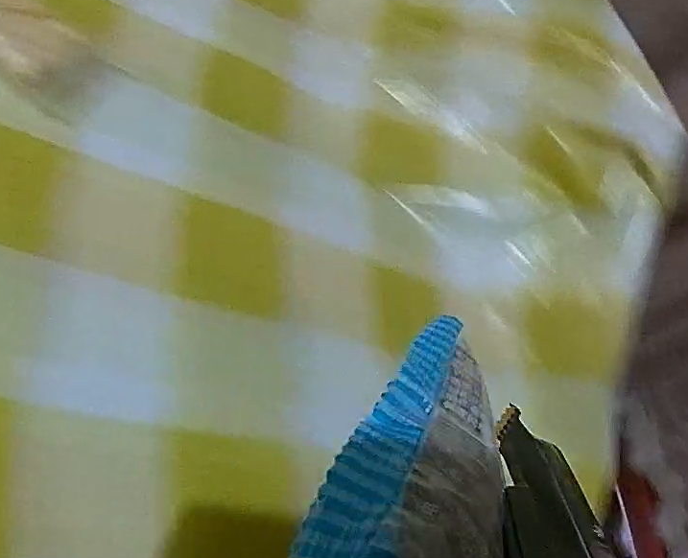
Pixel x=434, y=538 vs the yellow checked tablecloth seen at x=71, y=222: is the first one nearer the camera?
yes
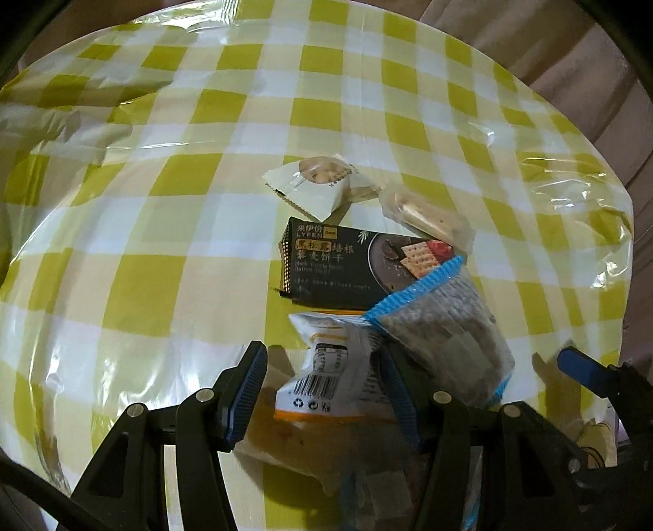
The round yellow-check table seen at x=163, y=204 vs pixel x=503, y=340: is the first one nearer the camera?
no
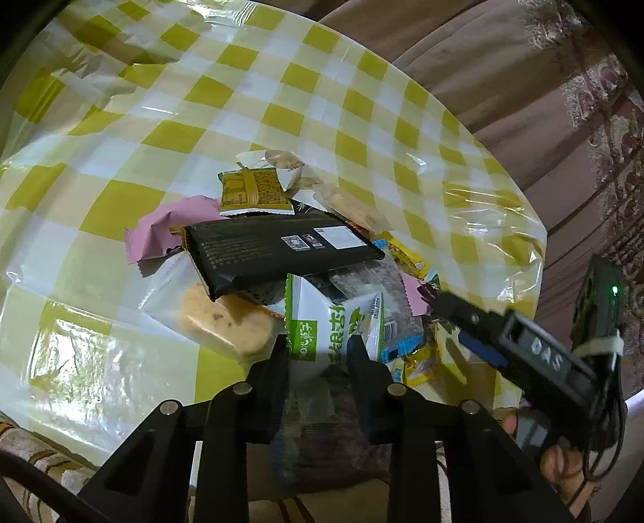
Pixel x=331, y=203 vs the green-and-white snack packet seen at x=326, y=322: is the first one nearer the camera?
no
